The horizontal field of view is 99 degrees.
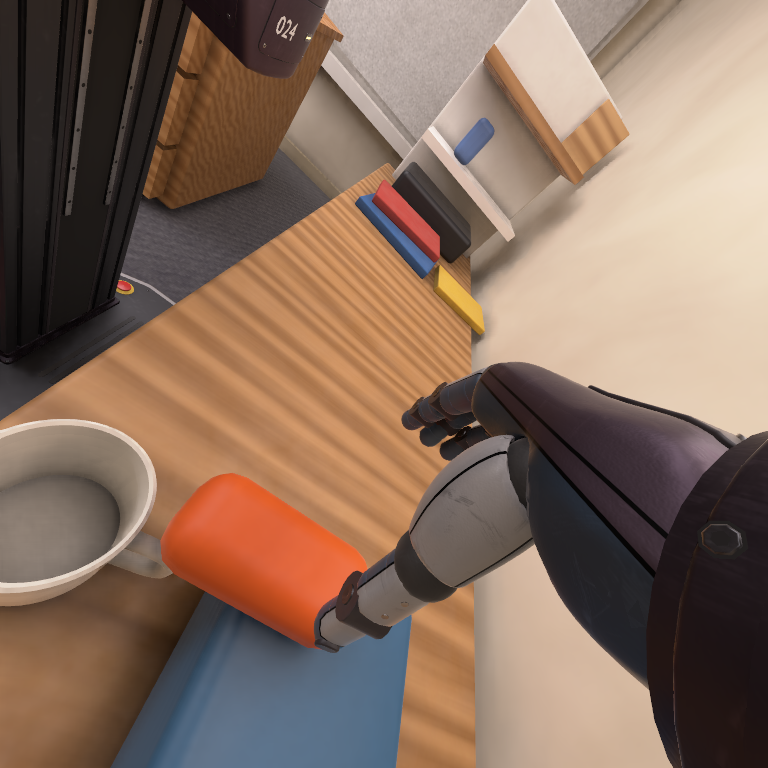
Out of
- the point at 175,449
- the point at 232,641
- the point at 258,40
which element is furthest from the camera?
the point at 258,40

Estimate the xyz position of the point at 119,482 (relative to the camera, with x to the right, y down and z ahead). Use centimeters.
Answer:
(-19.5, 7.3, 24.2)

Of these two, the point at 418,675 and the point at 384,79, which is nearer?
the point at 418,675

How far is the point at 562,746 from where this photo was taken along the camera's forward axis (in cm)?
35.0

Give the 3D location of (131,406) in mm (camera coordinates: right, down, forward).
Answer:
(-232, 21, 302)

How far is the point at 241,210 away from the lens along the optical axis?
181.6cm

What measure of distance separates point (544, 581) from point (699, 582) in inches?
21.28

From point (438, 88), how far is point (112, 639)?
2.844m

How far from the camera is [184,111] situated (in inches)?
46.11

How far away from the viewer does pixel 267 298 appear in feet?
1.617

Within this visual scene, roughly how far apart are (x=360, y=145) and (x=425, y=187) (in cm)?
175.1

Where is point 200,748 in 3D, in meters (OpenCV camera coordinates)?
(-0.093, 0.184, 0.166)

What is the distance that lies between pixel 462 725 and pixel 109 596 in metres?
0.382

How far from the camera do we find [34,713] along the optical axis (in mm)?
191

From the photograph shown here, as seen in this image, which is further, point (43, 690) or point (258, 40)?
point (258, 40)

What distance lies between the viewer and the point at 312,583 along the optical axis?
0.192 metres

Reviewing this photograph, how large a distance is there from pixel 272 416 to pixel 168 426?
0.358ft

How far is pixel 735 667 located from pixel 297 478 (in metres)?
0.381

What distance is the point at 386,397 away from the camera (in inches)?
22.31

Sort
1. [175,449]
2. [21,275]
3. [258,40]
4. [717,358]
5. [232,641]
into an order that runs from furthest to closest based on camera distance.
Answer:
[21,275]
[717,358]
[258,40]
[175,449]
[232,641]

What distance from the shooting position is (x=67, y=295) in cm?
67.9

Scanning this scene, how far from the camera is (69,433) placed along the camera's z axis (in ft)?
0.663

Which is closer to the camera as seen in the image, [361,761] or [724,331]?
[361,761]
